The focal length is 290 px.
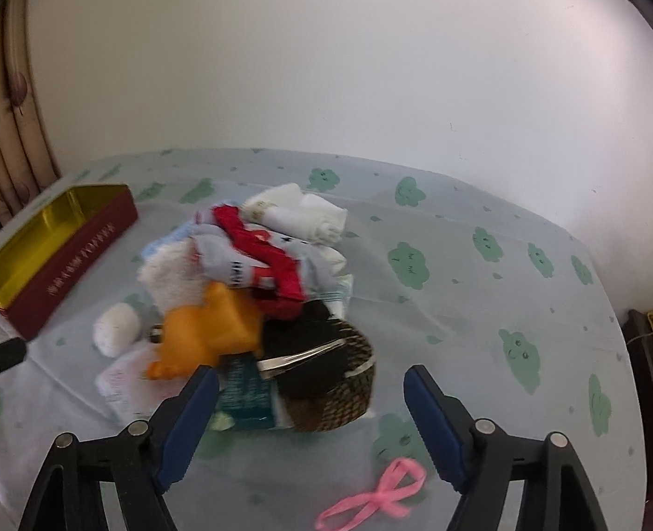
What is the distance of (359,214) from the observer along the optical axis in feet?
1.15

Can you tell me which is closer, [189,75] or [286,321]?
[286,321]

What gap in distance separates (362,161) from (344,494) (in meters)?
0.45

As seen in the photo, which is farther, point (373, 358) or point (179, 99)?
point (179, 99)

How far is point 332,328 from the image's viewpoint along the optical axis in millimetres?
153

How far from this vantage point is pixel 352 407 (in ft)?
0.43

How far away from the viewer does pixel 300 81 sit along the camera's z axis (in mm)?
389

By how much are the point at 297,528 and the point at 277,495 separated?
0.96 inches

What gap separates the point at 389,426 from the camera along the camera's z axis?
0.17 metres

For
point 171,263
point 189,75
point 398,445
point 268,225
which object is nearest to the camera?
point 398,445

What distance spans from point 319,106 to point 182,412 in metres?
0.46

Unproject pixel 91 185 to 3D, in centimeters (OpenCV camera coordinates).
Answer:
(-35.9, -13.6, 32.2)

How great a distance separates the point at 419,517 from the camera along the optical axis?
0.12 metres

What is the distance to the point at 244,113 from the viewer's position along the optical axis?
0.44 meters

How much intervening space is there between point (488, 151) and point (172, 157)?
22.52 inches

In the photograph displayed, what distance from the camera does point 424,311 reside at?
0.24 meters

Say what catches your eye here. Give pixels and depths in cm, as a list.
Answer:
- woven brown pouch (332,386): 13.4 cm
- pink ribbon bow (374,497): 12.4 cm

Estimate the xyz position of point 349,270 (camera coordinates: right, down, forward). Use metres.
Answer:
(0.022, 0.005, 0.273)
